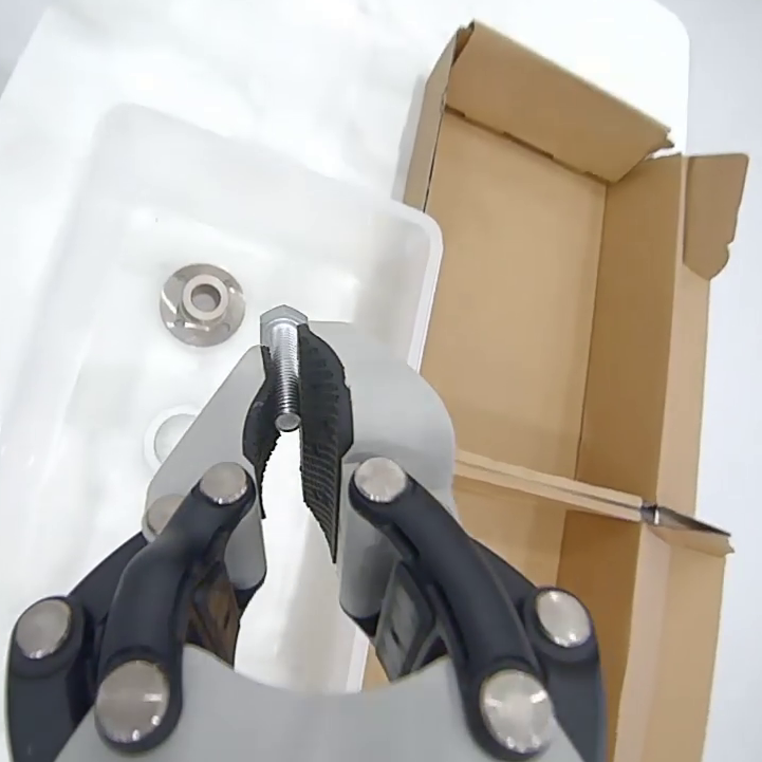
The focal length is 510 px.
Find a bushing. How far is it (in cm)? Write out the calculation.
Pixel: (198, 301)
Opposite edges: (159, 305), (244, 305)
Size in the image = 244 - 159 = 85 px
Real size ≈ 5.5 cm
Distance = focal length * real size / size in the image = 510 * 5.5 / 85 = 33.0 cm
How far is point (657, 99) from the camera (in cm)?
52.5
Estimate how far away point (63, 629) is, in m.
0.070
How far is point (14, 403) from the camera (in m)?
0.237
